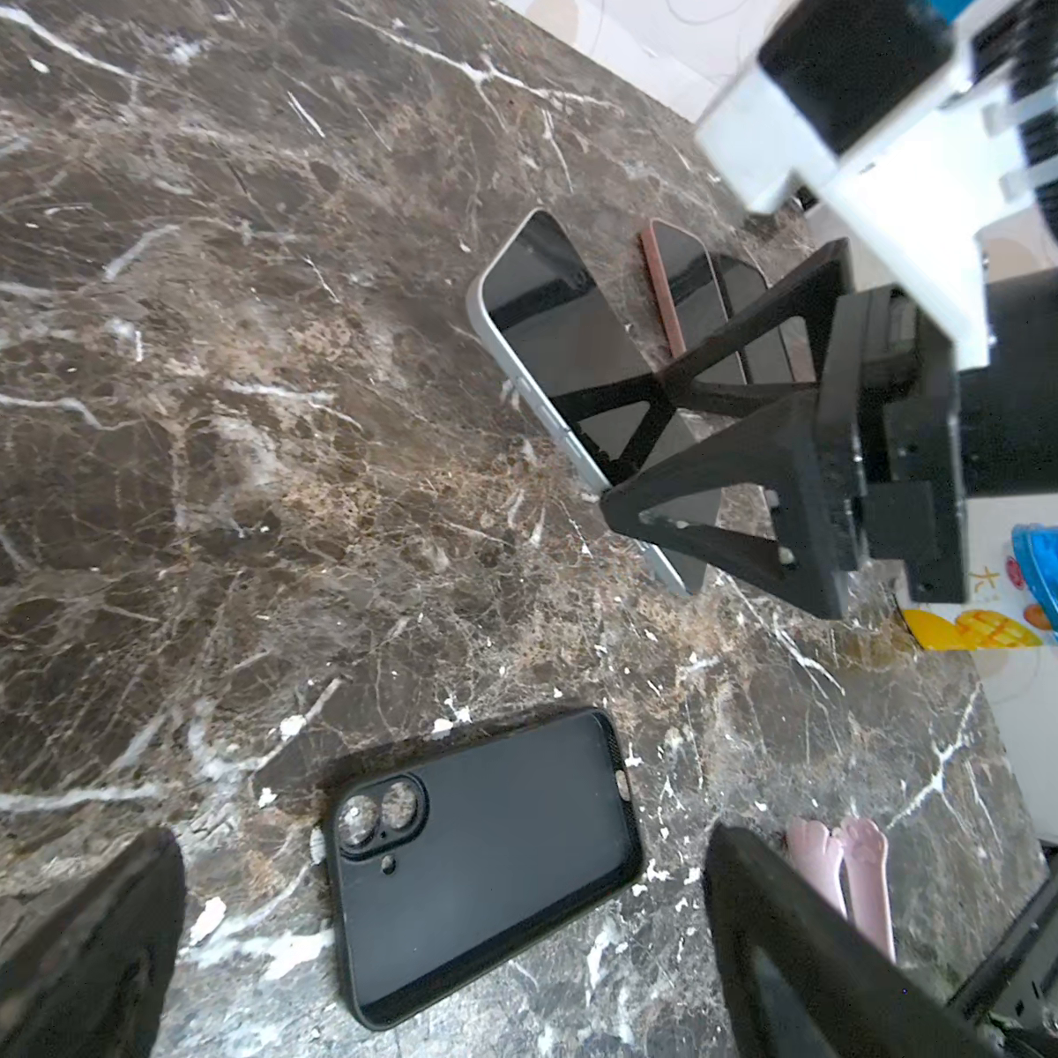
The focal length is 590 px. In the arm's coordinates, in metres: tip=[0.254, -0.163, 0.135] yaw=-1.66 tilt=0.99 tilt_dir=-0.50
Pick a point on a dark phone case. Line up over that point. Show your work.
Dark phone case: pixel (520, 850)
Going straight down, the gripper lands at: (231, 838)
Offset right in the image ≈ 0.118 m
Offset up in the image ≈ -0.008 m
Image right, in the arm's axes = (cos(yaw), sin(yaw)) = (cos(-1.66), sin(-1.66)) = (-0.089, -0.996)
Image up, in the arm's axes = (-sin(yaw), cos(yaw)) = (0.996, -0.089)
Move = offset right × image right + offset up × image up = 0.118 × (-0.089, -0.996) + (-0.008) × (0.996, -0.089) = (-0.018, -0.117) m
Goal = tip + move = (0.254, -0.163) + (-0.018, -0.117) = (0.236, -0.280) m
Distance to move = √((-0.018)² + (-0.117)²) = 0.118 m
Lined up already (within 0.02 m)? 0.118 ≥ 0.02, so no
